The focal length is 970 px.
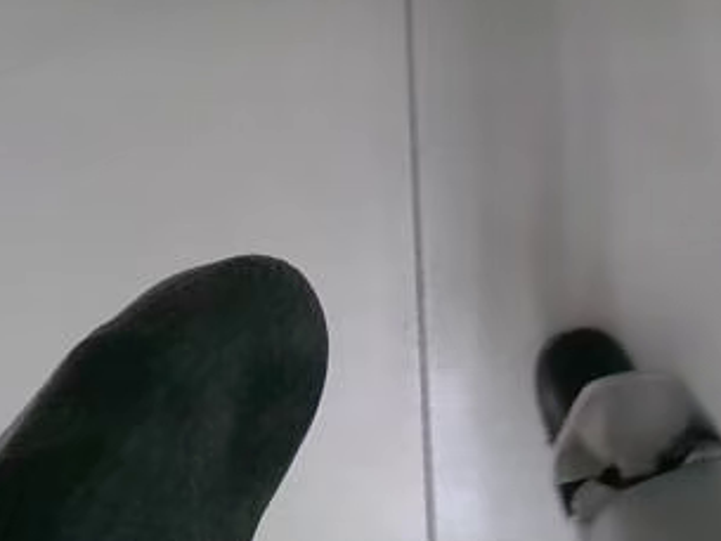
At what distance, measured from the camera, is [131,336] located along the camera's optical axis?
3.17 inches

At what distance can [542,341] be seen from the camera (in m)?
0.617

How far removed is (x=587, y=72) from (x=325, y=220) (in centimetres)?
19.7

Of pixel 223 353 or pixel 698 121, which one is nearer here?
pixel 223 353

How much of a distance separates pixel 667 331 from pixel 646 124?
138mm

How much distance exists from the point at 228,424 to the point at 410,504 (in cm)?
55.9

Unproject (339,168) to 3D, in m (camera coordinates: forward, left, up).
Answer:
(0.633, 0.011, 0.066)

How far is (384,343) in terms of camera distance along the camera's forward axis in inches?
24.78

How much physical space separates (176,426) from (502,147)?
56.7 centimetres

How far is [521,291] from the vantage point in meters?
0.619

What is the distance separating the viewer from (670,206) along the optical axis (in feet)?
2.005

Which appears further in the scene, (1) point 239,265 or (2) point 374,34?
(2) point 374,34

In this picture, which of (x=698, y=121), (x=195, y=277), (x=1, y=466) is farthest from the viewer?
(x=698, y=121)

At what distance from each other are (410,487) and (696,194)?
0.870 ft

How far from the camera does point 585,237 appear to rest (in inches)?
24.25

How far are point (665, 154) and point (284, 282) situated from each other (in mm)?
561

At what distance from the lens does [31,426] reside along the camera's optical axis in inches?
2.82

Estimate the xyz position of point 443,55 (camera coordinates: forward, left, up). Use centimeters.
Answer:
(62.9, -5.5, 14.1)

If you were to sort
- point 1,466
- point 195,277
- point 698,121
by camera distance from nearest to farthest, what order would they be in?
point 1,466 → point 195,277 → point 698,121

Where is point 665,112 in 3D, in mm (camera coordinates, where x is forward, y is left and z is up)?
(615, -201, 105)

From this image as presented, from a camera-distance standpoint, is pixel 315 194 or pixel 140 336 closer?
pixel 140 336

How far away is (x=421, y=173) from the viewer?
62.7cm

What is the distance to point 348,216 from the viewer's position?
63.2 cm
